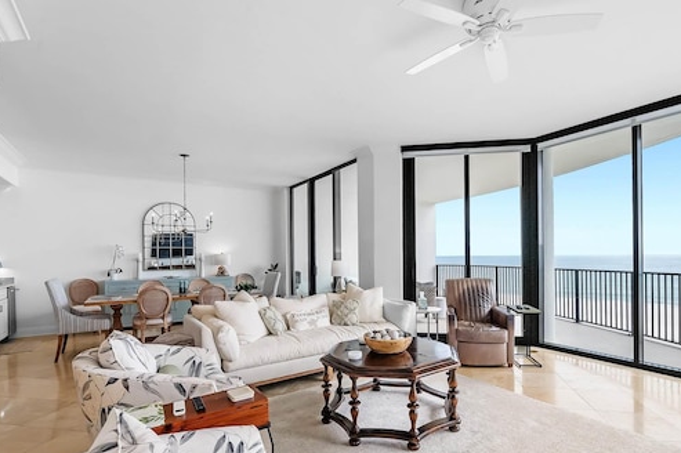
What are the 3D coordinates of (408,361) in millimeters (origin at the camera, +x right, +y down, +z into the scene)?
(508, 990, 2809)

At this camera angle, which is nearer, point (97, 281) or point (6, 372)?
point (6, 372)

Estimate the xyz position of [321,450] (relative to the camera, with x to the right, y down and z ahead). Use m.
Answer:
(-0.11, 1.46, 2.53)

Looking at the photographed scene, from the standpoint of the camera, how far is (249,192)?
338 inches

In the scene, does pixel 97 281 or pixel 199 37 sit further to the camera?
pixel 97 281

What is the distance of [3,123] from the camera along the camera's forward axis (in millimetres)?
4443

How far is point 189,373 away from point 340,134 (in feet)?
10.1

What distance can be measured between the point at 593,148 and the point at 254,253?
6551mm

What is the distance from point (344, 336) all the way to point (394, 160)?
2.49 metres

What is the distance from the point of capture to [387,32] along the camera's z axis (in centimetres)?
243

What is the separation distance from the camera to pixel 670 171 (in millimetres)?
4075

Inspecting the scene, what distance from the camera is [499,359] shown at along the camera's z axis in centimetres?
409

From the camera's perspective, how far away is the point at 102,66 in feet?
9.86

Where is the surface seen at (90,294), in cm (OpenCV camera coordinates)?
(-416, 115, 684)

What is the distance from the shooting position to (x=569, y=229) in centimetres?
484

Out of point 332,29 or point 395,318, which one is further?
point 395,318

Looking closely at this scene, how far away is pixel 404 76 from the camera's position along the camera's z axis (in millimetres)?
3089

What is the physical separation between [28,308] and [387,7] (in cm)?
733

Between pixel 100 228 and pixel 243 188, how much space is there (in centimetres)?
268

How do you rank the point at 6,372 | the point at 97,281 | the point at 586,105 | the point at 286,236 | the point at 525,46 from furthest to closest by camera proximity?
1. the point at 286,236
2. the point at 97,281
3. the point at 6,372
4. the point at 586,105
5. the point at 525,46

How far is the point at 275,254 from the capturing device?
345 inches

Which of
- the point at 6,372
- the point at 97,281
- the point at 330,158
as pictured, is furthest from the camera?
the point at 97,281

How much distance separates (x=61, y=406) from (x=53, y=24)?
119 inches
